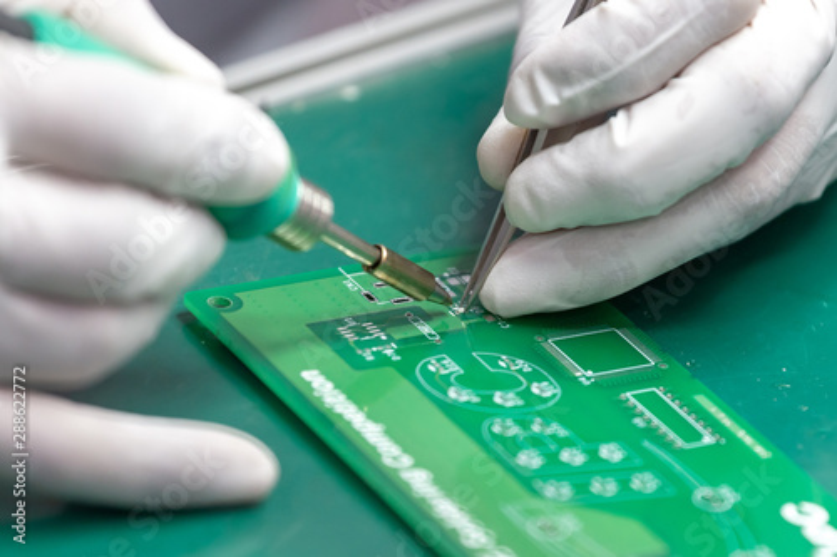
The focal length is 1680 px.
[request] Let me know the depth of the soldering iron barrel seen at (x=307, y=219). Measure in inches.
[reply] Estimated at 12.8 in.
